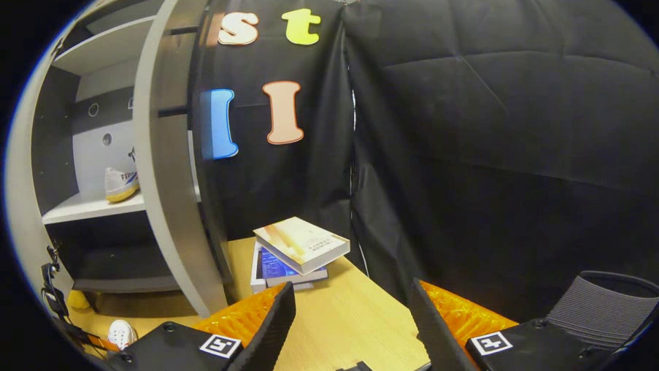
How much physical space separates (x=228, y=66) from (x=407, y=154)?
30.69 inches

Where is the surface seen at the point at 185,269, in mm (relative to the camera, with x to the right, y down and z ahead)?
(-131, 83, 167)

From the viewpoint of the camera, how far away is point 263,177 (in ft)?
2.942

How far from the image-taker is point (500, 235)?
0.519 m

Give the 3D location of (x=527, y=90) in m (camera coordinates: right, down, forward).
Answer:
(0.485, -0.276, 0.374)

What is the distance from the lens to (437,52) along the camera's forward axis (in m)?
0.559

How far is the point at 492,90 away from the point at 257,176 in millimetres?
862

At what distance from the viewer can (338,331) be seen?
0.409 m

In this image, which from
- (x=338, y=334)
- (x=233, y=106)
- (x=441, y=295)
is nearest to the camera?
(x=441, y=295)

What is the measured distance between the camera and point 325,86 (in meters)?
0.994

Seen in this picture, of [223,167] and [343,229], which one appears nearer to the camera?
[223,167]

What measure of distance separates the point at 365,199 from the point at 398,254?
309 millimetres

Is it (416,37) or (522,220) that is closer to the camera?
(522,220)

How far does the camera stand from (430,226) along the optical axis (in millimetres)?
745

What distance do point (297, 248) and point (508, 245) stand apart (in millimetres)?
599

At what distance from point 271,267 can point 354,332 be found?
0.906ft

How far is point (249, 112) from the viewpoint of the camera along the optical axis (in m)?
0.809

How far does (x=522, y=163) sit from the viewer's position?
0.434m

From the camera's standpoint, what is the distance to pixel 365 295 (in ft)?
1.723

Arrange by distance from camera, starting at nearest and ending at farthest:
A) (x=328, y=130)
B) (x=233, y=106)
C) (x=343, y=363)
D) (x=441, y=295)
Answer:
(x=441, y=295) < (x=343, y=363) < (x=233, y=106) < (x=328, y=130)

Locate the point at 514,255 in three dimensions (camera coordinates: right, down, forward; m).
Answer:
(0.526, 0.230, 0.481)

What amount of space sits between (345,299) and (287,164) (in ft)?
2.137

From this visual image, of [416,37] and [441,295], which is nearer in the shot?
[441,295]
